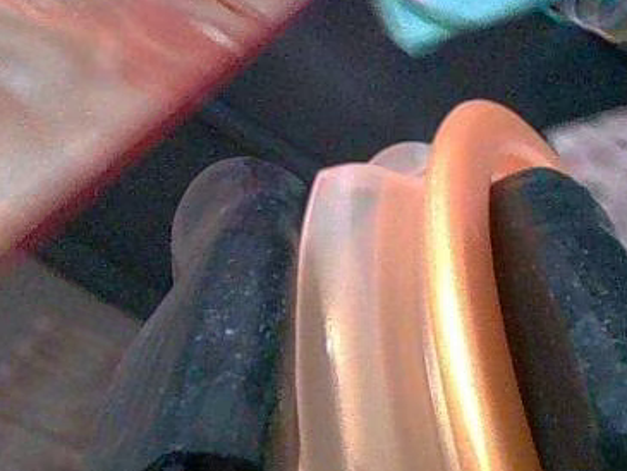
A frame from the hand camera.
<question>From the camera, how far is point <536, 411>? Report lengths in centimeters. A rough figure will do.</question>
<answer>7 cm from the camera.</answer>
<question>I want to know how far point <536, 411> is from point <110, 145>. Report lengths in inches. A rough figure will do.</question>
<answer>approx 9 in</answer>
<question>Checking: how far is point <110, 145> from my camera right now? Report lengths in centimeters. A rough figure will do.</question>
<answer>Approximately 28 cm.</answer>
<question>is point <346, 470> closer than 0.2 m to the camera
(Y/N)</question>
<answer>Y</answer>
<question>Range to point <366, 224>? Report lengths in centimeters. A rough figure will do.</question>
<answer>Approximately 8 cm.</answer>
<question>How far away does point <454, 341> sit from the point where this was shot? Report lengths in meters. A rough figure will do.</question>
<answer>About 0.07 m from the camera.</answer>
